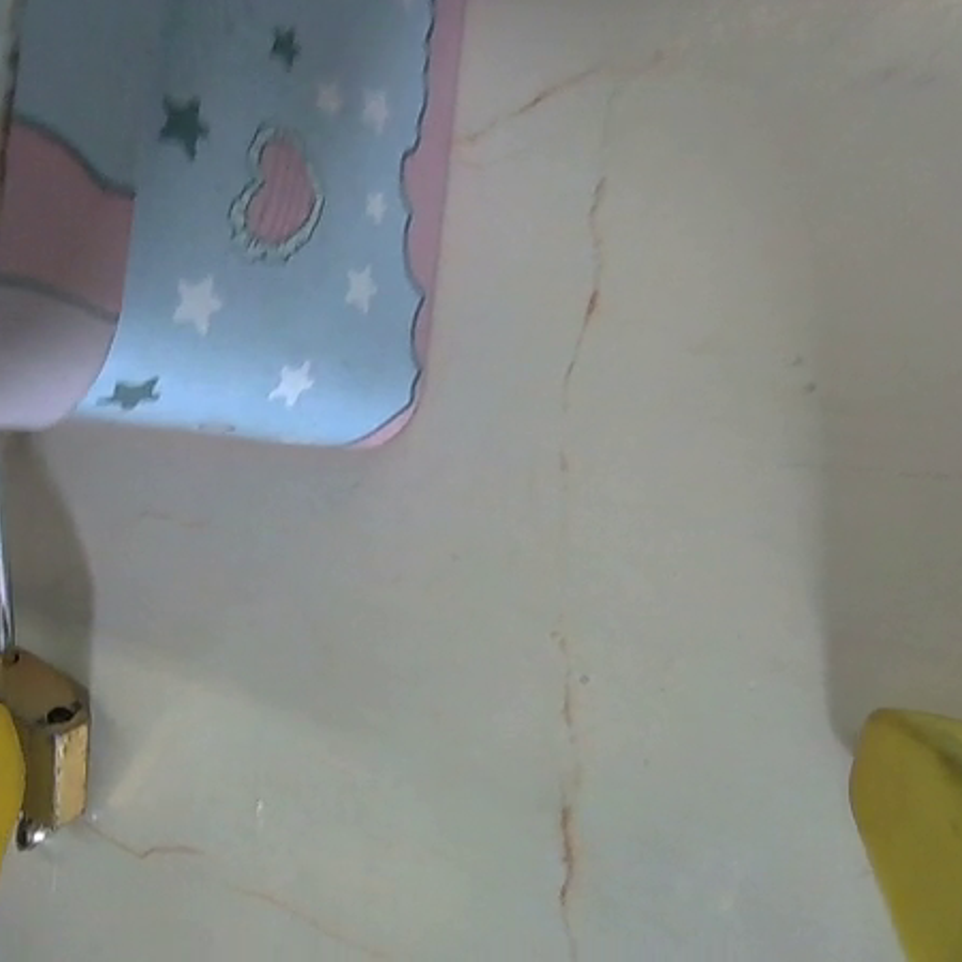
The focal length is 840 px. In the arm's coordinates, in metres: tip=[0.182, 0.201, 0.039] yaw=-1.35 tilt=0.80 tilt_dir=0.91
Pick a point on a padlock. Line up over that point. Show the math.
Padlock: at (48, 704)
Where the gripper would land: (552, 708)
Offset right in the picture ≈ -0.104 m
Offset up in the picture ≈ -0.008 m
Picture right, in the arm's axes = (cos(yaw), sin(yaw)) = (cos(-1.35), sin(-1.35)) = (0.219, -0.976)
Picture up, in the arm's axes = (-sin(yaw), cos(yaw)) = (0.976, 0.219)
Move = offset right * picture right + offset up * picture up = -0.104 * (0.219, -0.976) + (-0.008) * (0.976, 0.219) = (-0.031, 0.100) m
Goal = tip + move = (0.182, 0.201) + (-0.031, 0.100) = (0.151, 0.301) m
Distance to move = sqrt((-0.031)^2 + 0.100^2) = 0.105 m
Lined up already (within 0.02 m)? 0.105 >= 0.02, so no
